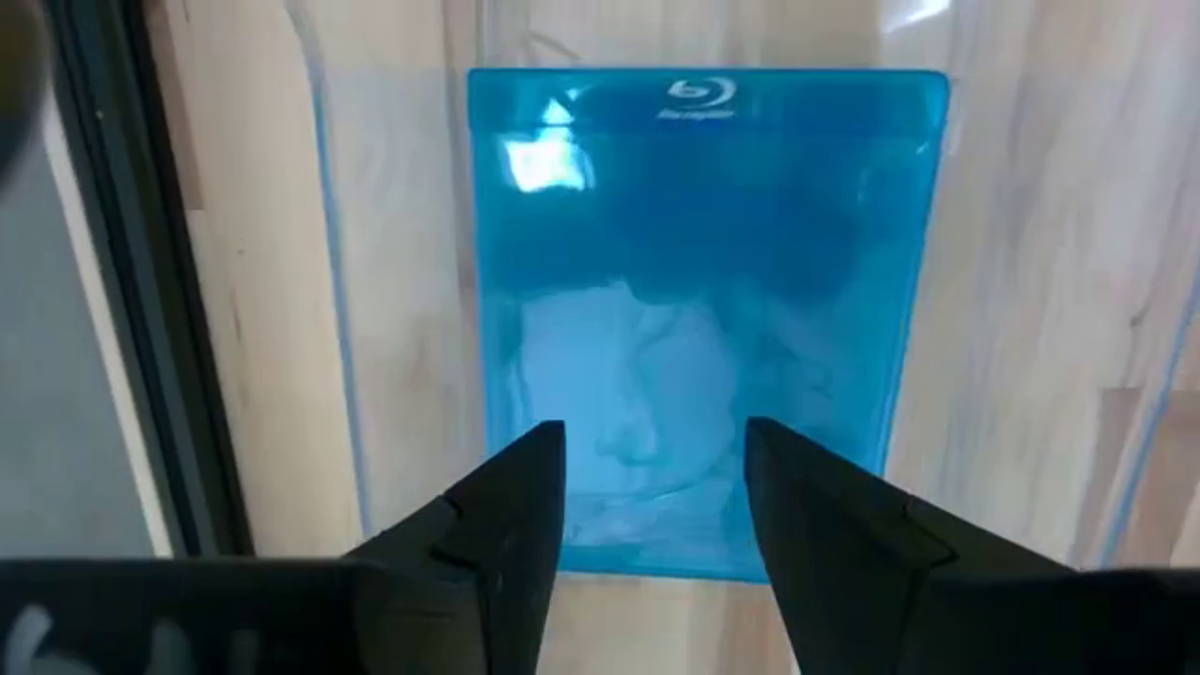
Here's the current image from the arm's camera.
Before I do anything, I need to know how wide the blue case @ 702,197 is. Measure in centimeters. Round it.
14 cm wide.
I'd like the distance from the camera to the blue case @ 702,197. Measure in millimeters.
Looks like 183 mm.
